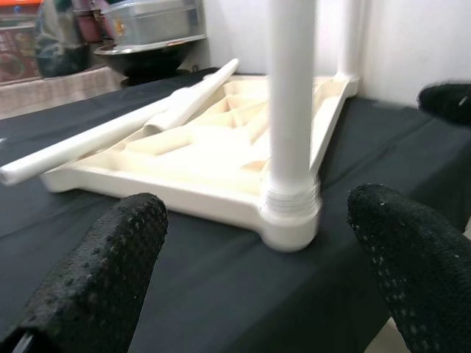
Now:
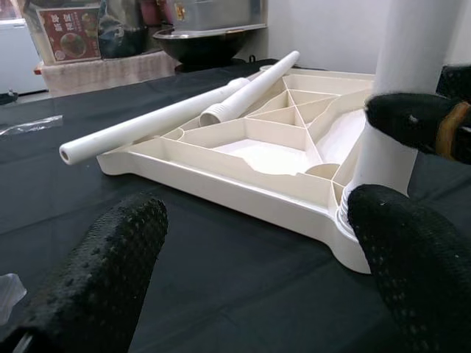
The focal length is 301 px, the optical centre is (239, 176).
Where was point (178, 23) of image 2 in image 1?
[119, 38]
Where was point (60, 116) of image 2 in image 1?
[3, 139]
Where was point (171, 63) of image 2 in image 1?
[117, 78]
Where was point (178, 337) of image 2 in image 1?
hidden
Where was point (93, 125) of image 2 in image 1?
[36, 146]
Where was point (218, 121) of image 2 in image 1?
[161, 131]
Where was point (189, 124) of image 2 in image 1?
[133, 136]
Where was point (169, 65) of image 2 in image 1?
[115, 79]
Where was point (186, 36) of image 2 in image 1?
[128, 51]
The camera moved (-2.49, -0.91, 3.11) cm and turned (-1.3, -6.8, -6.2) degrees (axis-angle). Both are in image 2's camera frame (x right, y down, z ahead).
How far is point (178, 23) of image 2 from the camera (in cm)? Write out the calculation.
Same point in image 1: (119, 38)
Lens distortion: small
Corrected for the turn = (119, 38) rotated by (1.3, 6.8, 6.2) degrees = (173, 25)
Disparity in x = 173 - 178 = -5 px, too small to triangulate
Depth by eye: about 99.0 cm
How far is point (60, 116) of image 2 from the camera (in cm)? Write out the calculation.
Same point in image 1: (3, 139)
Lens distortion: small
Corrected for the turn = (3, 139) rotated by (1.3, 6.8, 6.2) degrees = (60, 114)
Disparity in y = 114 - 116 = -2 px, too small to triangulate
Depth by eye: about 56.5 cm
